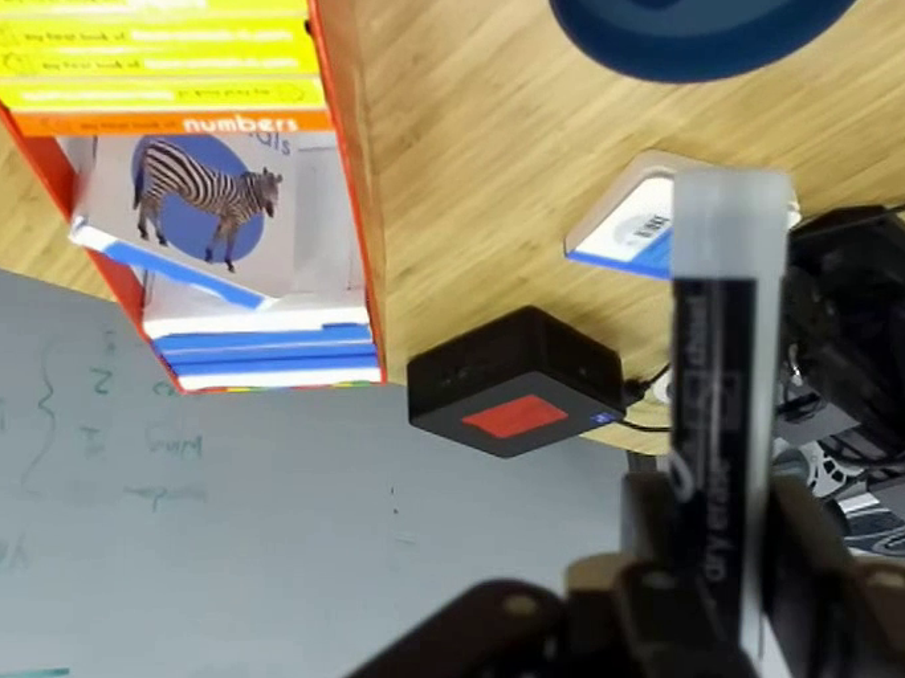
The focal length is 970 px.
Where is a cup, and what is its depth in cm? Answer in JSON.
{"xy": [718, 41], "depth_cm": 28.5}
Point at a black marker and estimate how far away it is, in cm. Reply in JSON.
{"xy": [718, 352], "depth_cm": 15.0}
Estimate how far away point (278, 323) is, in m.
0.47
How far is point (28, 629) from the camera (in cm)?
107.3
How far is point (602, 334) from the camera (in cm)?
71.5
